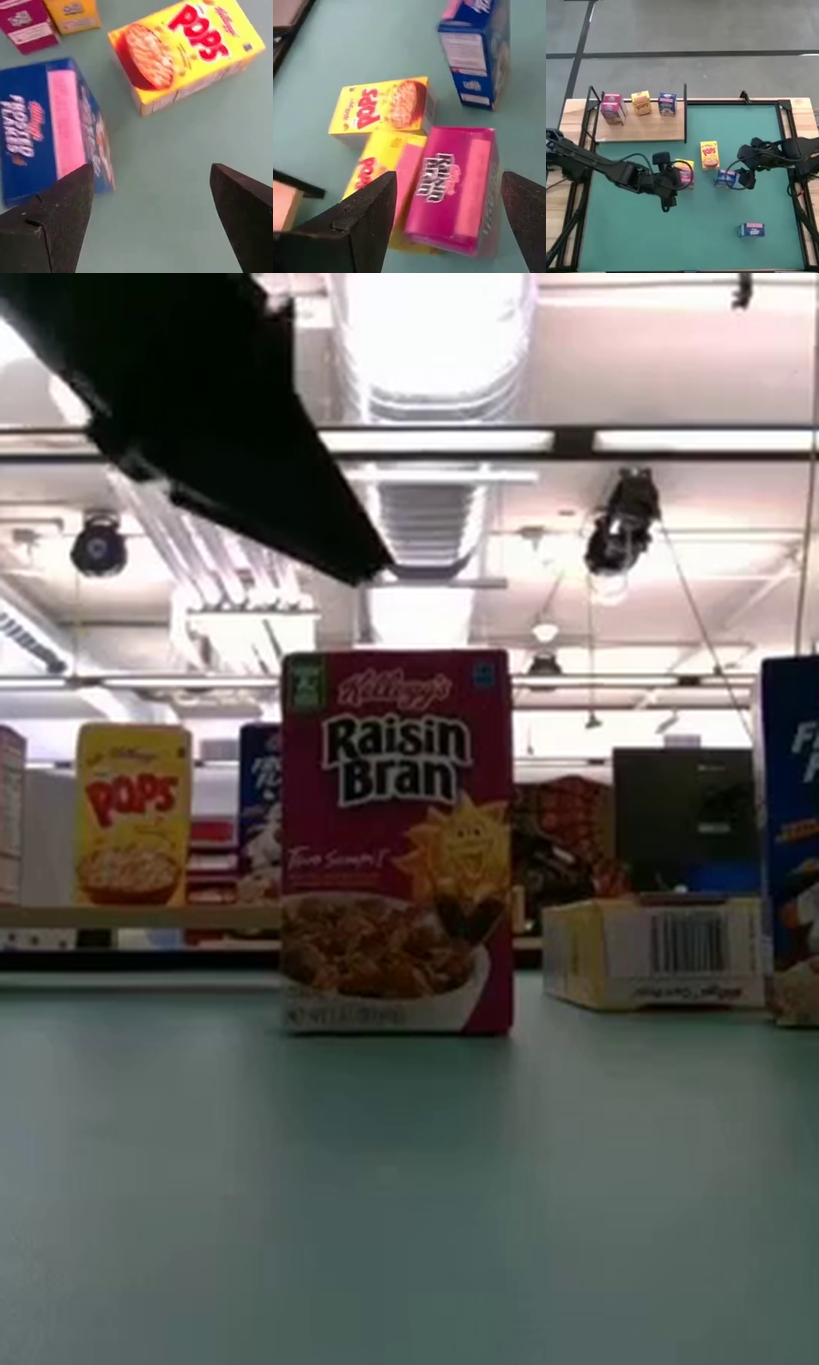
The move that takes the tool tip to the magenta Raisin Bran carton at (454, 187), in its own frame, is 0.5cm to the right, 1.7cm down and 2.3cm forward.
